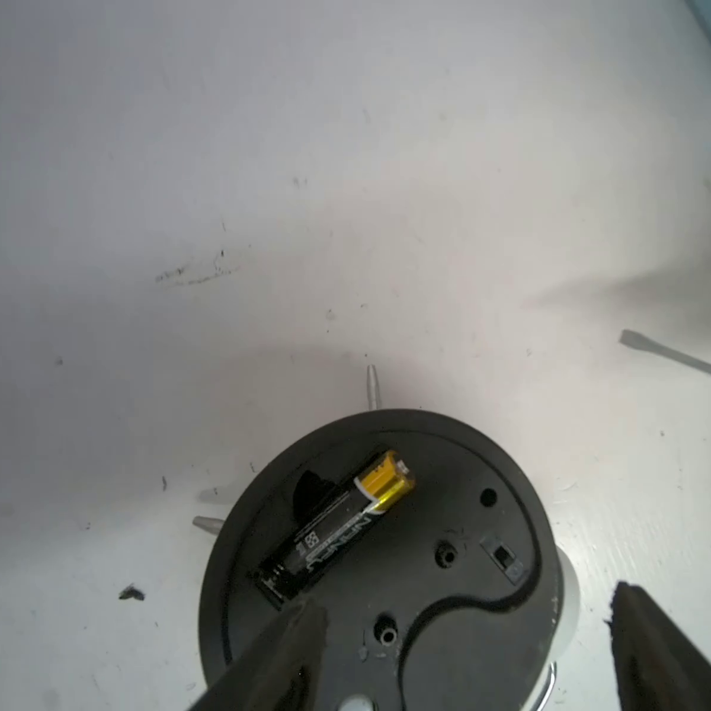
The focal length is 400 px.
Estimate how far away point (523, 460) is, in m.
0.208
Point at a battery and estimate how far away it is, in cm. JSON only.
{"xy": [299, 561], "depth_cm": 13.3}
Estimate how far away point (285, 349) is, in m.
0.186
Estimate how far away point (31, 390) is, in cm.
16.4
